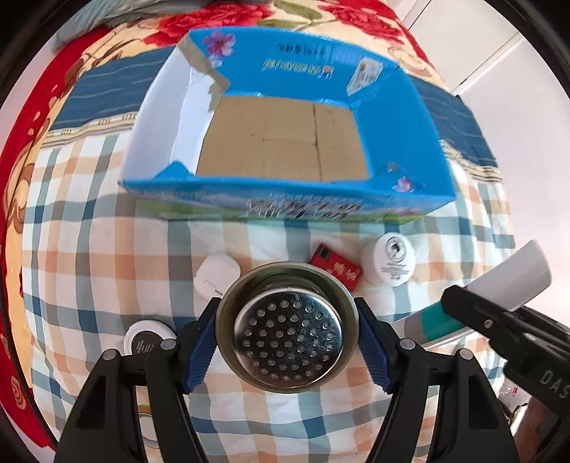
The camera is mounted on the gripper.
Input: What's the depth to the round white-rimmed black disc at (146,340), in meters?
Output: 0.189 m or so.
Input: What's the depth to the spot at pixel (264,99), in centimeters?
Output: 29.1 cm.
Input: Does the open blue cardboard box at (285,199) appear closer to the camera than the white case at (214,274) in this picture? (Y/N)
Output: Y
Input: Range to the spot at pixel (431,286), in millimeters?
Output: That's 272 mm.
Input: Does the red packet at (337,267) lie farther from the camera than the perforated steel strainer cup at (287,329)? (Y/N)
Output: Y
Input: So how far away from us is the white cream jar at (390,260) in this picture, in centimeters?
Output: I'd say 25.0 cm.
